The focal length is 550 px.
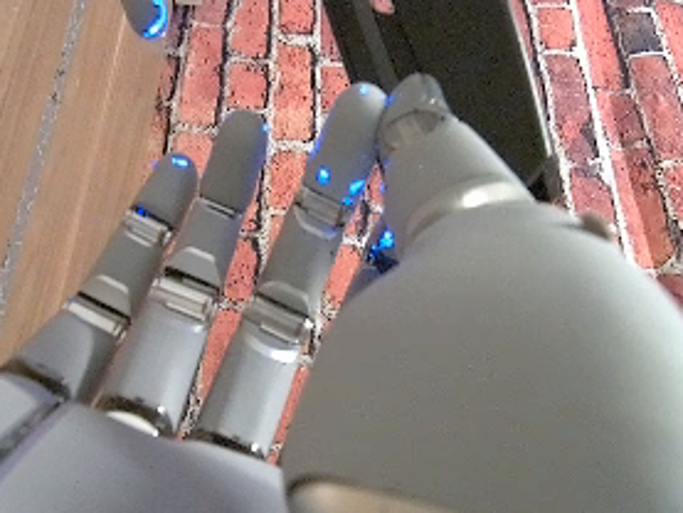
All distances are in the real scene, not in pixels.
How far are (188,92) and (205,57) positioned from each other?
2.75 inches

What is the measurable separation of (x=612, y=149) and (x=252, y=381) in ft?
2.793

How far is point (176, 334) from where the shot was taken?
11.4 cm

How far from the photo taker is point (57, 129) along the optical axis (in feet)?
1.429

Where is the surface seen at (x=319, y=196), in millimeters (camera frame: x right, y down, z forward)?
(-6, -12, 125)

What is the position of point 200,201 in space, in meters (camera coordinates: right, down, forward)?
(-0.035, -0.012, 0.132)

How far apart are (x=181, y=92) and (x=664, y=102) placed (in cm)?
70.5

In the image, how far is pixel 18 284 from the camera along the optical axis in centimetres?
37.2

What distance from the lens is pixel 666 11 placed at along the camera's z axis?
978 mm

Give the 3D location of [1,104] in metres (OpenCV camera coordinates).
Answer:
(-0.224, -0.092, 0.344)

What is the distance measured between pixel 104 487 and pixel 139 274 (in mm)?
66

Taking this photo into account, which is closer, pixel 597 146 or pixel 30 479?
pixel 30 479

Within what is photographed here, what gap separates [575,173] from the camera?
32.22 inches

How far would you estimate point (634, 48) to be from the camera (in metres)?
0.938

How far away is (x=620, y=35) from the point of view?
949 mm

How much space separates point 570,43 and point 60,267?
2.685ft

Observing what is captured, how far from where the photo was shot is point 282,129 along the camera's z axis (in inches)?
31.15

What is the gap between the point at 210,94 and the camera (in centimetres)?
80.4

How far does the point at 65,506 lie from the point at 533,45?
967 mm
